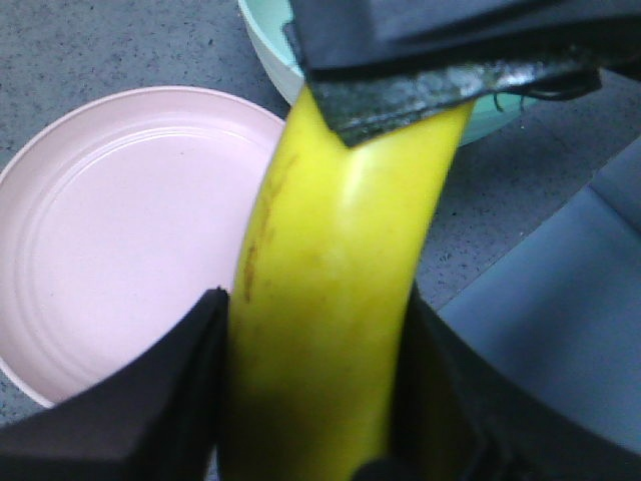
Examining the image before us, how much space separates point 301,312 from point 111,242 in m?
0.224

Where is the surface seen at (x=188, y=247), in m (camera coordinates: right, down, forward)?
(-0.078, 0.017, 0.290)

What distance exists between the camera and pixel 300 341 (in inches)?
3.87

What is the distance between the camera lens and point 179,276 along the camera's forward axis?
283mm

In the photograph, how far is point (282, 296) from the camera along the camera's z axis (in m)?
0.100

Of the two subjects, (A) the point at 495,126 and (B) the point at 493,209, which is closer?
(A) the point at 495,126

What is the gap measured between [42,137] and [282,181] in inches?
9.43

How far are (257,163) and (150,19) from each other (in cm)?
14.8

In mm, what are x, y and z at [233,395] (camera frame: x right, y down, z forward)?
(-19, 38, 106)

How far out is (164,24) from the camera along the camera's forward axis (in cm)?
36.3

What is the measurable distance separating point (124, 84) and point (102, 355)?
0.182 metres

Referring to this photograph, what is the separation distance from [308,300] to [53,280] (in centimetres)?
23.1

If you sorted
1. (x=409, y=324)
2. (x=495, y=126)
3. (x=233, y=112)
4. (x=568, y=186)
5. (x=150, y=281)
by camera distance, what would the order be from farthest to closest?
(x=568, y=186) → (x=233, y=112) → (x=150, y=281) → (x=495, y=126) → (x=409, y=324)

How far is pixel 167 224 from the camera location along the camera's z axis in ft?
0.968

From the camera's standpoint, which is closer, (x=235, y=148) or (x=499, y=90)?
(x=499, y=90)

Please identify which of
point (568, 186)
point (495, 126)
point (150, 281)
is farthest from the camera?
point (568, 186)

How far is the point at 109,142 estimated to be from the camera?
1.007ft

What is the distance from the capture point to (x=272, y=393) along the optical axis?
0.329 feet

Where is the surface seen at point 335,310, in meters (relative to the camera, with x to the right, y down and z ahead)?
(0.003, 0.018, 0.098)

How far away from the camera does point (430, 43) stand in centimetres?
9.1

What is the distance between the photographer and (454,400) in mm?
81

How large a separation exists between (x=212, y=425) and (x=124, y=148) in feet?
0.802

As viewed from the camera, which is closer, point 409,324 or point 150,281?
point 409,324
